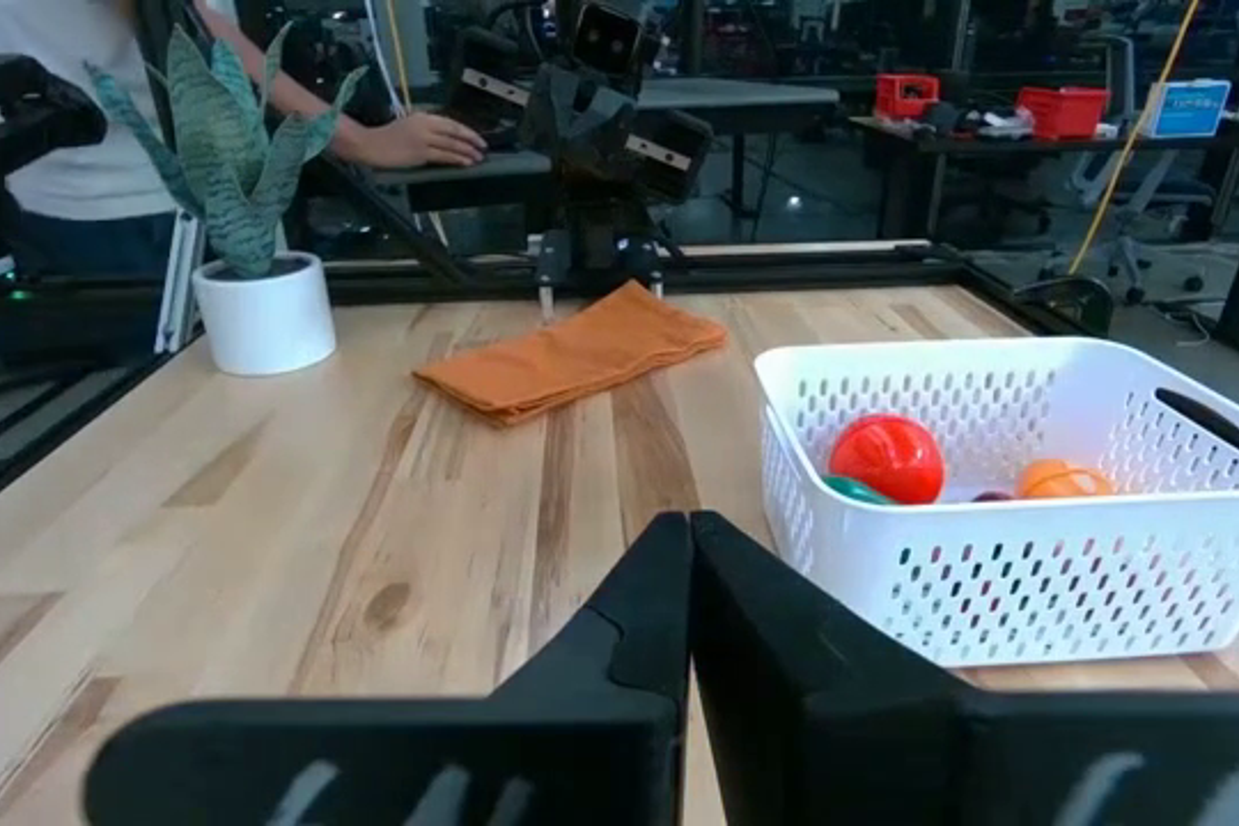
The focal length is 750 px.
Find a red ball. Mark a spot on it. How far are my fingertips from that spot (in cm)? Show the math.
Where the fingertips would meet: at (697, 542), depth ≈ 10.9 cm
Red ball: at (889, 455), depth ≈ 36.3 cm
Forward = object depth − fingertip depth = 36.3 − 10.9 = 25.4 cm
Right of the fingertips ≈ 11.8 cm
Down from the fingertips ≈ 0.1 cm
Distance = √(forward² + right² + down²) = √(25.4² + 11.8² + 0.1²) = 28.0 cm
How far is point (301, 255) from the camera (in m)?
0.607
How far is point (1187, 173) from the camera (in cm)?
346.8
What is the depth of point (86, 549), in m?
0.377
